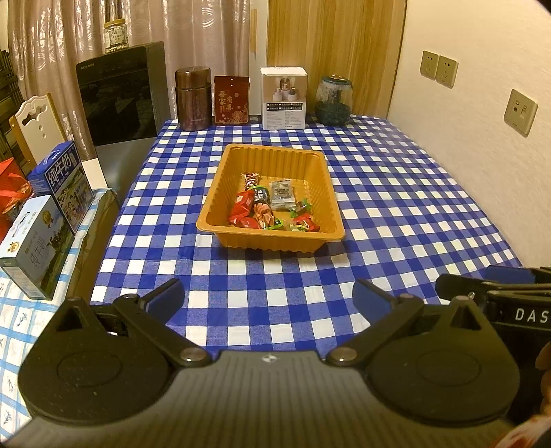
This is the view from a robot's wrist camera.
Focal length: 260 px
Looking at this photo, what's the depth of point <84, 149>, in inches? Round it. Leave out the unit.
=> 64
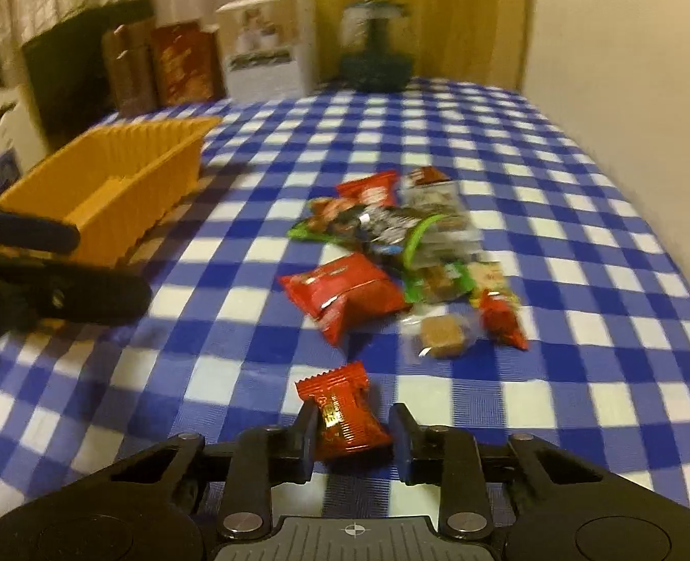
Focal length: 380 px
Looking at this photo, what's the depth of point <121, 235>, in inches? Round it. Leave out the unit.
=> 11
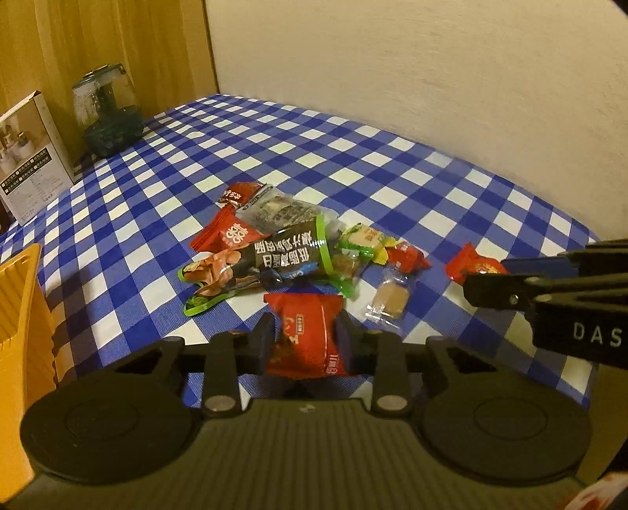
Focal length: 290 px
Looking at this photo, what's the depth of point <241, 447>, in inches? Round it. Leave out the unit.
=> 2
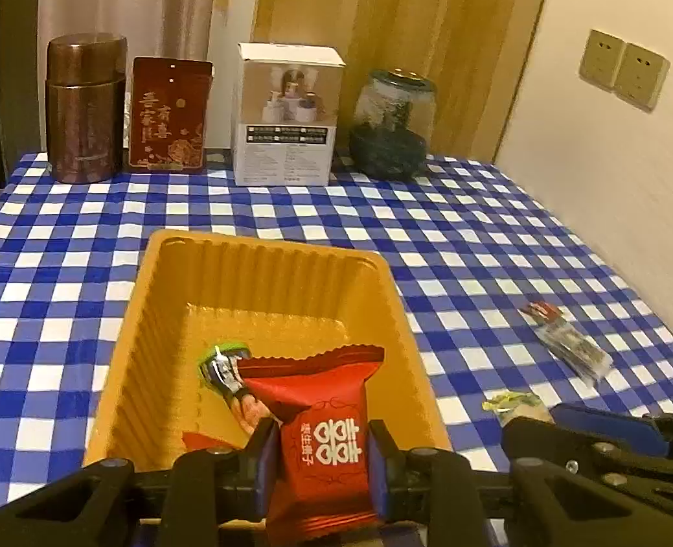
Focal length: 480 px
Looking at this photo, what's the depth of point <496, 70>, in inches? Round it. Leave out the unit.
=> 32
